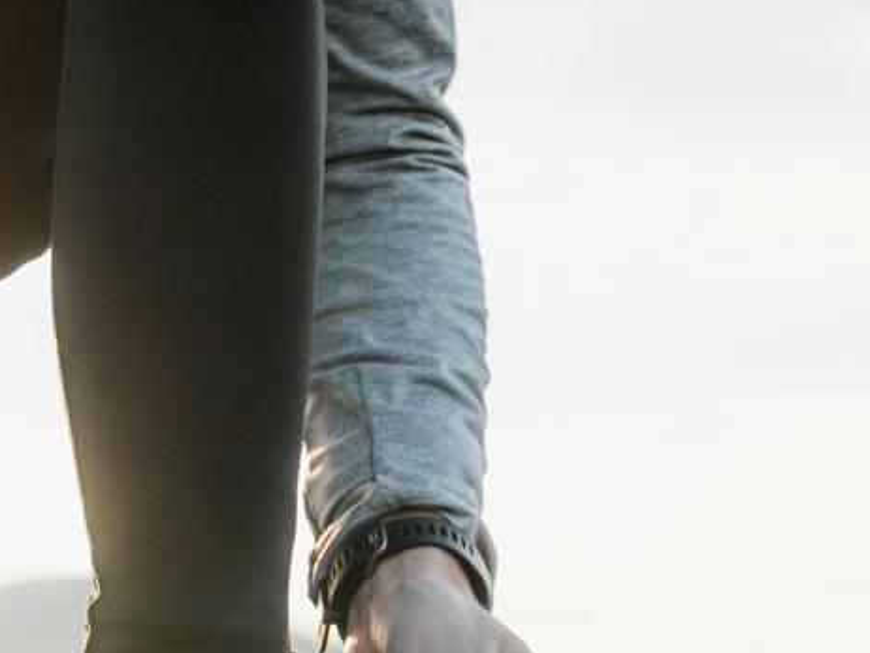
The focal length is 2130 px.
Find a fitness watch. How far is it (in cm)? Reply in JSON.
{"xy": [385, 548], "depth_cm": 85.0}
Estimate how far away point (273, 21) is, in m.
0.82
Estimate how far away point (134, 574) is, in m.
0.80
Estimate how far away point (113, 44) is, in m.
0.83
